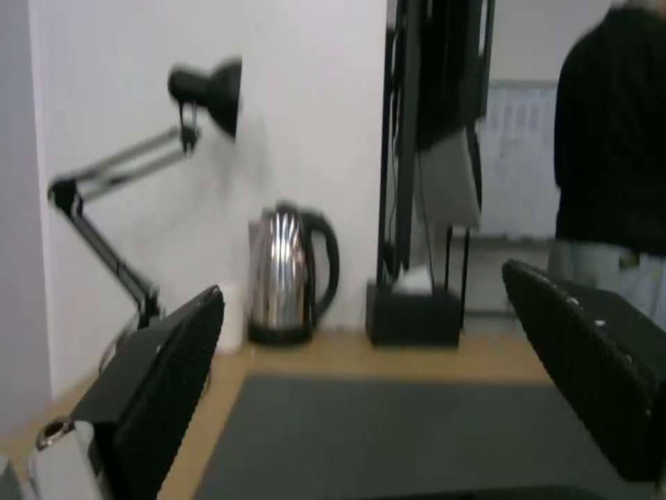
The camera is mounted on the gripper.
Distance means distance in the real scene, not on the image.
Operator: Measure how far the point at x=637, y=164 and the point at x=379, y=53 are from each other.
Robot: 836 millimetres
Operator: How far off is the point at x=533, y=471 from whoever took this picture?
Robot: 432 millimetres
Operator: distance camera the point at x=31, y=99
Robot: 789 millimetres
